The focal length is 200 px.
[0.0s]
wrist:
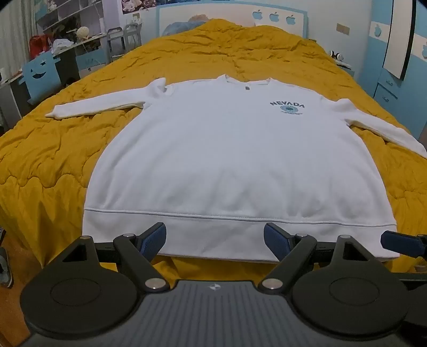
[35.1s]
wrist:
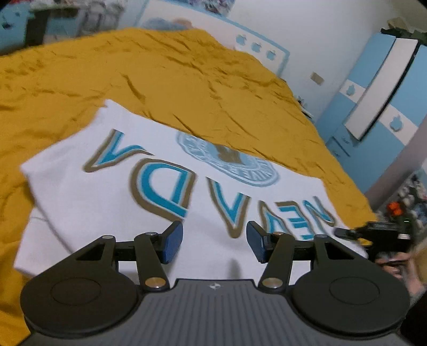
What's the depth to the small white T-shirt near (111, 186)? approx. 190 mm
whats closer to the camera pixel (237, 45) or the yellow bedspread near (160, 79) the yellow bedspread near (160, 79)
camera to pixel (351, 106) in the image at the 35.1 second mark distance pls approx. 1652 mm
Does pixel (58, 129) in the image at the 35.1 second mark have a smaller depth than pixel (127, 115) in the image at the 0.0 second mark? yes
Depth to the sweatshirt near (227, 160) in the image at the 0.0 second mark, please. approx. 266 mm
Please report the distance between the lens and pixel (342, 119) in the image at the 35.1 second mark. approx. 1794 mm
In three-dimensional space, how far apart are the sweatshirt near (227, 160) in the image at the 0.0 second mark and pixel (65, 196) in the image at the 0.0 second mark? approx. 253 mm
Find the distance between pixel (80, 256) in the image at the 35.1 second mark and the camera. approx. 67 mm
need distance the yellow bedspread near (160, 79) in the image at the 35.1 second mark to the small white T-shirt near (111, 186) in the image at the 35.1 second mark approx. 543 mm
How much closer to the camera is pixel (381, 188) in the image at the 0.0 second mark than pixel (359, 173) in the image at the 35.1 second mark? 1248 mm
